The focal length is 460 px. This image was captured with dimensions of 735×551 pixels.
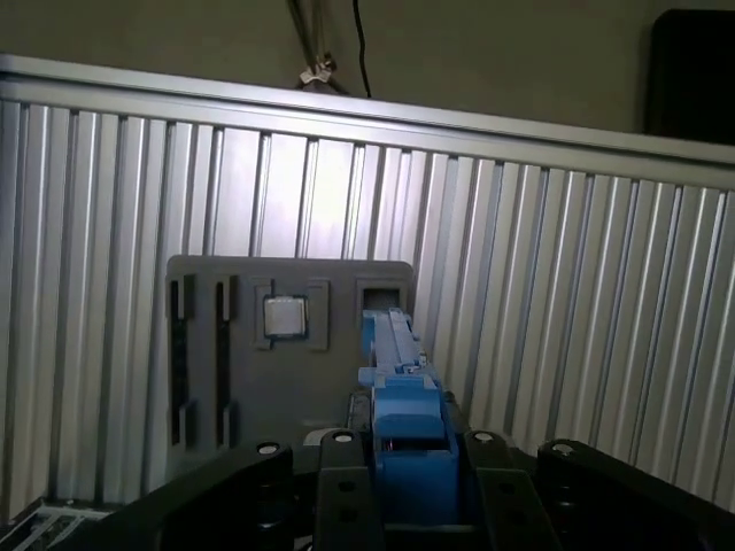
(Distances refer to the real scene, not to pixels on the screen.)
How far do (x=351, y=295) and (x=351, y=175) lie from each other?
0.331ft

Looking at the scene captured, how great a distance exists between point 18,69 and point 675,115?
4.213 ft

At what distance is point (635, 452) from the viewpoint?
16.22 inches

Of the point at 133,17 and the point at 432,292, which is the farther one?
the point at 133,17

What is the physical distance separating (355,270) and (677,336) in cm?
29.5

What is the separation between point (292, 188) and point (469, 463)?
1.020 feet

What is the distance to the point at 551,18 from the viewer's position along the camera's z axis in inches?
45.67

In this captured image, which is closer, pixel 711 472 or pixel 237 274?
pixel 237 274

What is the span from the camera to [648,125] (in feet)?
3.722

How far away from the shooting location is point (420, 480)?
0.117m

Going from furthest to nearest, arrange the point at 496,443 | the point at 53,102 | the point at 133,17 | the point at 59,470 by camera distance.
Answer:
the point at 133,17
the point at 59,470
the point at 53,102
the point at 496,443

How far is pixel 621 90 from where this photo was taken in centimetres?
117.4

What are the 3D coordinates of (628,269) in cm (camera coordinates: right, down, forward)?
(22.8, -1.0, 39.5)

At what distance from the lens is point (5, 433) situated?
15.45 inches

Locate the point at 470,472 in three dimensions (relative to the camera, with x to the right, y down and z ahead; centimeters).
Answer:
(2.4, 4.4, 10.5)

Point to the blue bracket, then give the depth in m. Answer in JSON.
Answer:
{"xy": [397, 389], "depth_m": 0.138}

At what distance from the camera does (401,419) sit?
12.9 centimetres

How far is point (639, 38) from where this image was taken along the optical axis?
3.837 ft
